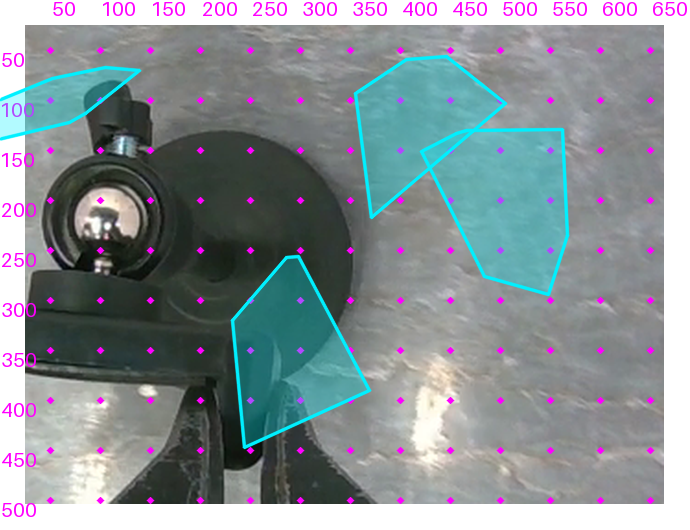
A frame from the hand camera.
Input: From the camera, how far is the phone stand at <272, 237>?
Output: 306mm
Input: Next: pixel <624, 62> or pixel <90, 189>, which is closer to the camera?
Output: Pixel <90, 189>
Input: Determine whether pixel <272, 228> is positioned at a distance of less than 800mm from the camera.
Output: Yep
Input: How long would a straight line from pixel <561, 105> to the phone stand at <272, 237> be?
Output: 133mm
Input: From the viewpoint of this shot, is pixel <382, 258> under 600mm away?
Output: Yep
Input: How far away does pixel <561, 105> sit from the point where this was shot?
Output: 316mm
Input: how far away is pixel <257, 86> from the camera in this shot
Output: 320mm
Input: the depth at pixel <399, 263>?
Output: 314mm
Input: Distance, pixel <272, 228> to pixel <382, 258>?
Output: 49mm
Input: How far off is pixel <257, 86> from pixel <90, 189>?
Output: 192mm
